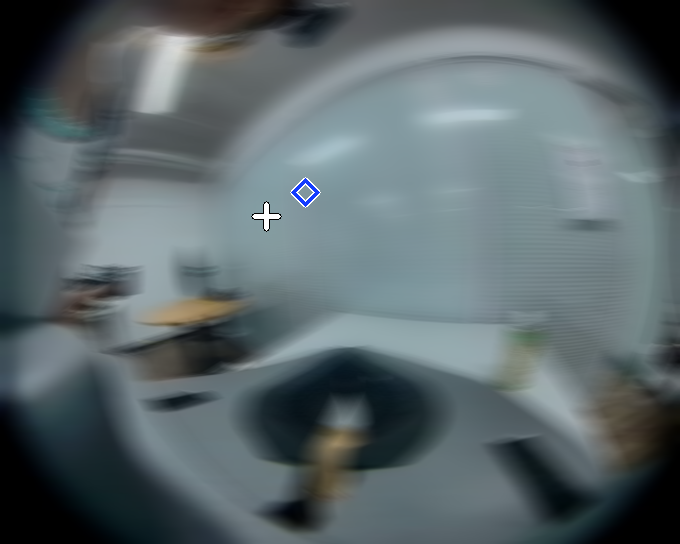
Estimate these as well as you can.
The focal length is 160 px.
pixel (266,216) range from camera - 129 cm
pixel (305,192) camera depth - 105 cm
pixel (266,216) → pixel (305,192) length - 48 cm
